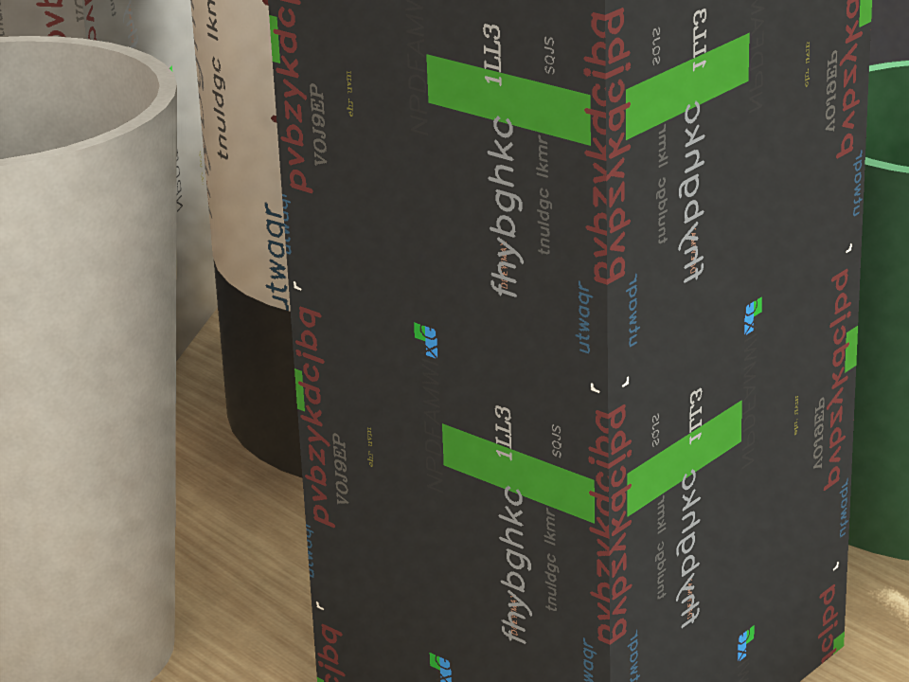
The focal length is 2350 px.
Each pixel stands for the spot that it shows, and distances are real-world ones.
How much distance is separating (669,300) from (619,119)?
3.6 cm

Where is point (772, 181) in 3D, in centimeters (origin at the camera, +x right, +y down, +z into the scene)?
(5.1, -2.6, 37.8)

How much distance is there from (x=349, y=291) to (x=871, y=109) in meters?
0.15

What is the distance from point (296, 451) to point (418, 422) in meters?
0.12

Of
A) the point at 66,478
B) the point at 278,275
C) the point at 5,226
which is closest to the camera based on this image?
the point at 5,226

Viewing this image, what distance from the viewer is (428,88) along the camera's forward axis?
36.0 centimetres

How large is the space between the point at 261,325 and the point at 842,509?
0.452 ft

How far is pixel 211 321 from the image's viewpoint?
0.58 meters

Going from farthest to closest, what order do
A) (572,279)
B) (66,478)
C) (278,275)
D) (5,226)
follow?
(278,275) > (66,478) > (5,226) > (572,279)

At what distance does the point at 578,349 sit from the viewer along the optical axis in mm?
358

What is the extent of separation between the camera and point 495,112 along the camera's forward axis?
352 millimetres

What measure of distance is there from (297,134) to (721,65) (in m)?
0.07

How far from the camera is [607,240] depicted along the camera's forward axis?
1.137ft

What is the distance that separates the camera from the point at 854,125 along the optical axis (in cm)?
39.3

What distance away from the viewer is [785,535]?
413 mm

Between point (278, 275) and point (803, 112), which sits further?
point (278, 275)

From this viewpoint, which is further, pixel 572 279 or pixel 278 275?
pixel 278 275

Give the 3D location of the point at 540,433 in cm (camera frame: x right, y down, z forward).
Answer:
(1.4, 1.5, 37.0)

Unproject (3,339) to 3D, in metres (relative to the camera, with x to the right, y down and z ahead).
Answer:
(-0.075, 0.000, 0.389)

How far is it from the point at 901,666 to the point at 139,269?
0.522ft

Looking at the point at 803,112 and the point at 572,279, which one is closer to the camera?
the point at 572,279

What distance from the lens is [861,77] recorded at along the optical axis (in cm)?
39.1

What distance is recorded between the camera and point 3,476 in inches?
15.86
